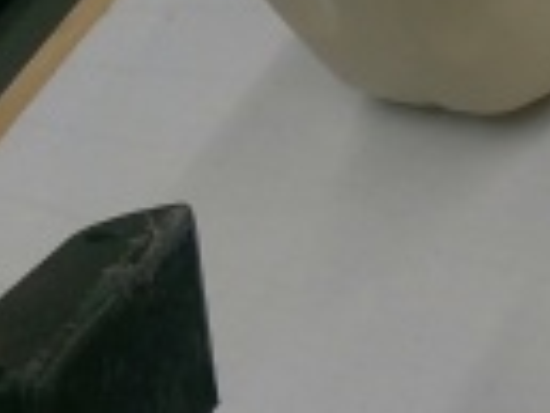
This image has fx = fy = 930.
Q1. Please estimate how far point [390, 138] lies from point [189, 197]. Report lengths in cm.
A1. 6.9

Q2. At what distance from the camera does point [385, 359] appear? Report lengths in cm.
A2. 18.5

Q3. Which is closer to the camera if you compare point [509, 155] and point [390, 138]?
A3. point [509, 155]

